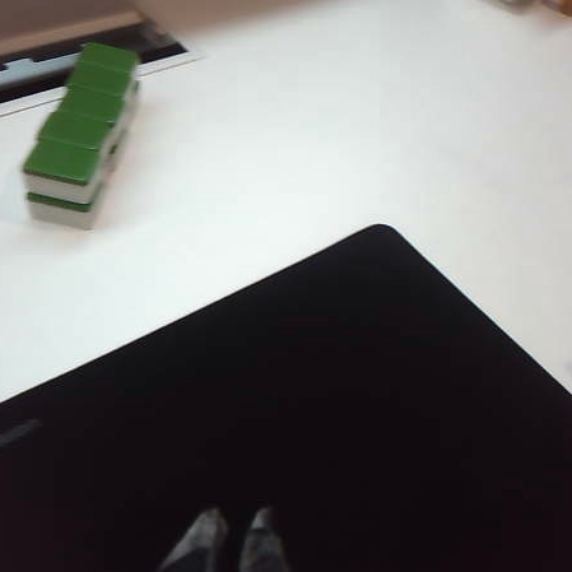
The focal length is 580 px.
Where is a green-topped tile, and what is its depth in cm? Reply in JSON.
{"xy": [52, 159], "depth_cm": 39.4}
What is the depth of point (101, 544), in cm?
29.2
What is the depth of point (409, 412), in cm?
37.7
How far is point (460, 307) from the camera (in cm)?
44.6
